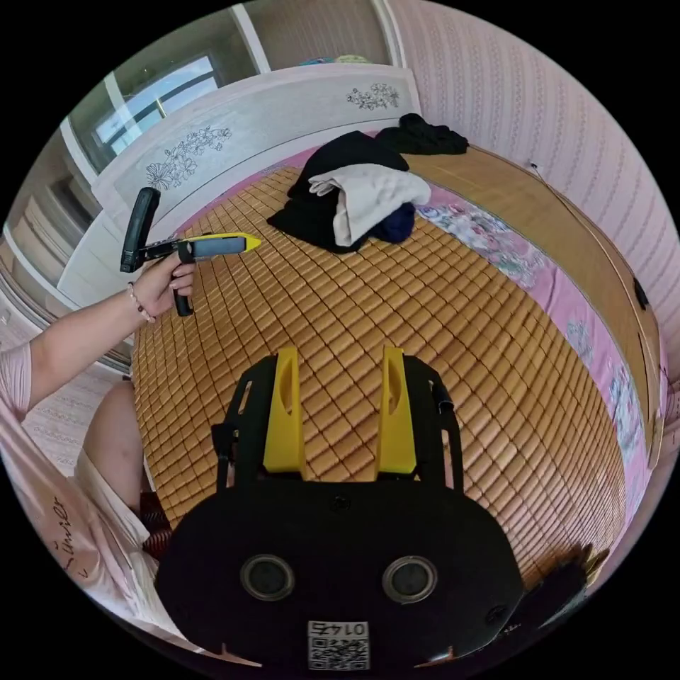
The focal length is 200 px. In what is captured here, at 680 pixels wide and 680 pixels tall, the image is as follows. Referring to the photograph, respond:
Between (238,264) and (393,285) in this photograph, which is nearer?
(393,285)

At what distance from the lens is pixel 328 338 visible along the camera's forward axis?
30.4 centimetres

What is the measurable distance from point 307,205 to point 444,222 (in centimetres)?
33.8

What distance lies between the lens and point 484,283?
295 millimetres

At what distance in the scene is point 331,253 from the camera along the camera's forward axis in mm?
372

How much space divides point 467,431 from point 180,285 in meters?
0.488

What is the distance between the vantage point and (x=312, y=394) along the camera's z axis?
0.910ft

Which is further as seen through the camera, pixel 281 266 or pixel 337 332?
pixel 281 266

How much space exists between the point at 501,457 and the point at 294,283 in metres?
0.441

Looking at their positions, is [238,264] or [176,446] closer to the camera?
[176,446]

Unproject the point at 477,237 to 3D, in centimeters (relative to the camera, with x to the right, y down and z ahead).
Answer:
(30.2, -24.3, 34.0)

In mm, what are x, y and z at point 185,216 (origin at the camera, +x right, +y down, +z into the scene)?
(-709, -597, 621)

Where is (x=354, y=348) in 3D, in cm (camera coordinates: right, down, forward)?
(1.9, 0.1, 29.1)

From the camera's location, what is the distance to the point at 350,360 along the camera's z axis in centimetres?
28.5

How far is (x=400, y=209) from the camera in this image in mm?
339

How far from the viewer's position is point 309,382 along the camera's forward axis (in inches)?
11.18

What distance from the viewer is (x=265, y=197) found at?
1.798ft

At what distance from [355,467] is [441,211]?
561 millimetres

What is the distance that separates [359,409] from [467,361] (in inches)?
6.69

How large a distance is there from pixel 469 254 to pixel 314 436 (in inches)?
16.87

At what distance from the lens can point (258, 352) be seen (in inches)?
12.43
